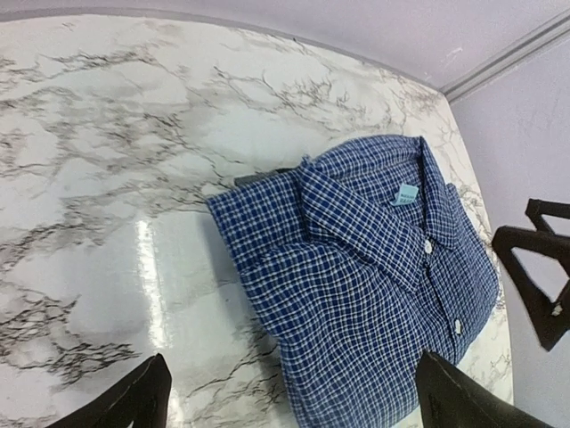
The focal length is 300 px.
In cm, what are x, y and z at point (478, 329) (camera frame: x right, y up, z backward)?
(19.6, -11.4, -25.7)

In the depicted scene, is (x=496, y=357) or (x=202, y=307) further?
(x=496, y=357)

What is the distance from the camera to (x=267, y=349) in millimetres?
223

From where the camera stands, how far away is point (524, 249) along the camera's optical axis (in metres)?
0.13

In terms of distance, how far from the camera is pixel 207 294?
0.697 feet

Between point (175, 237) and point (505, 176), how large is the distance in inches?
22.52

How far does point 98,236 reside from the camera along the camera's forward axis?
184 mm

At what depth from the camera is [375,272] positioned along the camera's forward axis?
0.644ft

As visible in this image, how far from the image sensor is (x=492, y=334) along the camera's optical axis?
39.1cm

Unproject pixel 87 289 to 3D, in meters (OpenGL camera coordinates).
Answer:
(-0.140, -0.048, -0.171)

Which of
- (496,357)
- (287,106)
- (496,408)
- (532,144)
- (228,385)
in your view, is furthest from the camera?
(532,144)

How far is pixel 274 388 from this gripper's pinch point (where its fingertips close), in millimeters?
148

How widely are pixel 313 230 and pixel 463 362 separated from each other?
0.33m

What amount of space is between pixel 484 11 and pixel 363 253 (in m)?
0.44

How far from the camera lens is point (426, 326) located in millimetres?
207

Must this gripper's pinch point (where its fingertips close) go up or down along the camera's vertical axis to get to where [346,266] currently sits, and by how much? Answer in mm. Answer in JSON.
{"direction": "up", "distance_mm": 25}

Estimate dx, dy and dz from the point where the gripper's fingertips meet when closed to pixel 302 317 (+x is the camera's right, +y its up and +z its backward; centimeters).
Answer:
(0.6, -0.4, -7.7)

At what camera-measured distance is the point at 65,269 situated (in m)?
0.17

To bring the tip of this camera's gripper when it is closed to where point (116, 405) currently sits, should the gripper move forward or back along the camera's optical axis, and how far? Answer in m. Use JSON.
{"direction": "back", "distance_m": 0.033}

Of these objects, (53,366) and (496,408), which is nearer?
(496,408)

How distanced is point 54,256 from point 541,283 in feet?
2.18

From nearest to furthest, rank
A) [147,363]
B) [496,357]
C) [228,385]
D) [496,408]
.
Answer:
[496,408], [147,363], [228,385], [496,357]

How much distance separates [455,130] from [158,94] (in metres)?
0.50

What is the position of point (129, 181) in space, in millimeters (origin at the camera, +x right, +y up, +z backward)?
(-122, 29, -205)

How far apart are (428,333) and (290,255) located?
5.16 inches

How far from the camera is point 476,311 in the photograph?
24.8cm

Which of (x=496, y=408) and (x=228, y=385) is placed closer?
(x=496, y=408)
